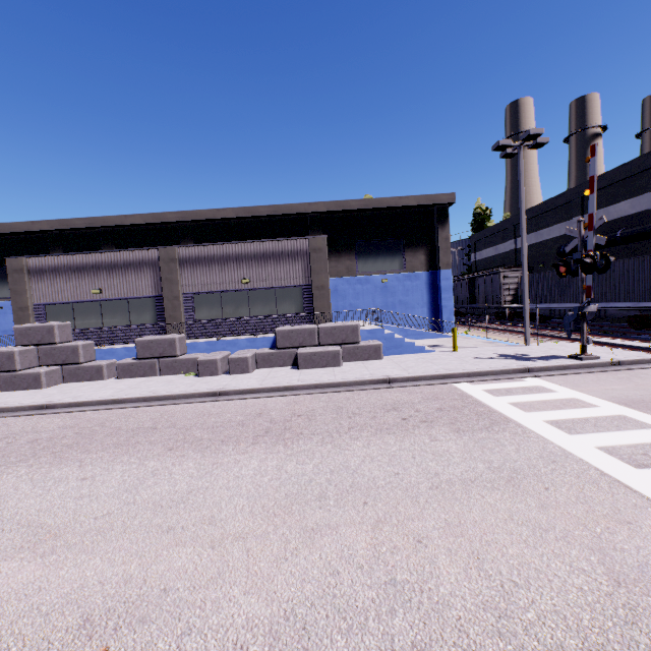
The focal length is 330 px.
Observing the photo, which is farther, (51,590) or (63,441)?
(63,441)

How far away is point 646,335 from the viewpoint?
1695 cm

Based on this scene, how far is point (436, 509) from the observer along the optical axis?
4.56 meters

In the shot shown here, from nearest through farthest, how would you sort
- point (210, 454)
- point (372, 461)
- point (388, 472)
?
point (388, 472) → point (372, 461) → point (210, 454)

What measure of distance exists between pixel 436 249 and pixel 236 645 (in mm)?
26474

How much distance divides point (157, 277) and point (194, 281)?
2.03 metres

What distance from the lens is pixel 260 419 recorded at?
29.1ft

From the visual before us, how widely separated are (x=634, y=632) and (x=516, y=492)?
2057mm

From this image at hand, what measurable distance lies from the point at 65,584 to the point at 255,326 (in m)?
14.5

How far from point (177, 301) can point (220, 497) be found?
1435 centimetres

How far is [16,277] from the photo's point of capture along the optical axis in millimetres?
17250

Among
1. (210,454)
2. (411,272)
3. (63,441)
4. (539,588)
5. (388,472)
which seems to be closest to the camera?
(539,588)

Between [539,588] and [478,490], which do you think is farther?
[478,490]

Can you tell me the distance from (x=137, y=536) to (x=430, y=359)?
490 inches

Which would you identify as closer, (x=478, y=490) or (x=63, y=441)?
(x=478, y=490)

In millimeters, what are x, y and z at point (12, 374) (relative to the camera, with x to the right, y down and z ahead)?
(-13506, 2130, 14055)

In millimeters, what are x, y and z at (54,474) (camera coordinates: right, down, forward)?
(-5391, 2963, 6473)

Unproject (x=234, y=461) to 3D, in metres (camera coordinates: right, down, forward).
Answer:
(-1.81, 2.71, 6.48)

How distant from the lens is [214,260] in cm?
1761

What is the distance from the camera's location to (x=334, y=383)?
1149 cm

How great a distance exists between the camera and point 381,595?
129 inches

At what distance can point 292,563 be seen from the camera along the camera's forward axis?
12.4ft

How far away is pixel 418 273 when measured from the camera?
1029 inches
